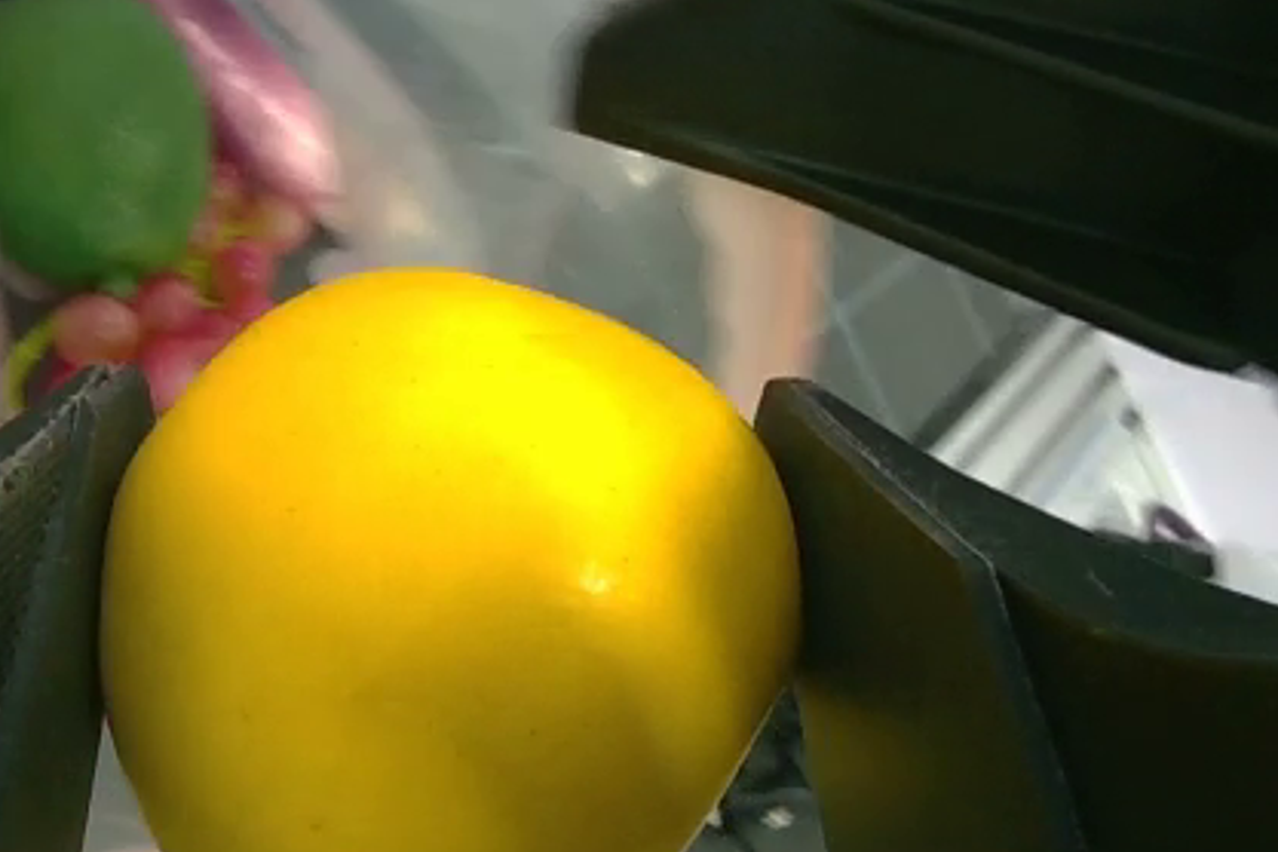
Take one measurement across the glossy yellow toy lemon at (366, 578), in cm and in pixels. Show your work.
True size: about 6.6 cm
Endpoints: (154, 427), (702, 819)
Size in pixels = sqrt((702 - 154)^2 + (819 - 427)^2) = 674 px
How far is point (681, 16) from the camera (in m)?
0.135
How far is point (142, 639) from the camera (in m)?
0.114
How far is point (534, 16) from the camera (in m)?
0.488
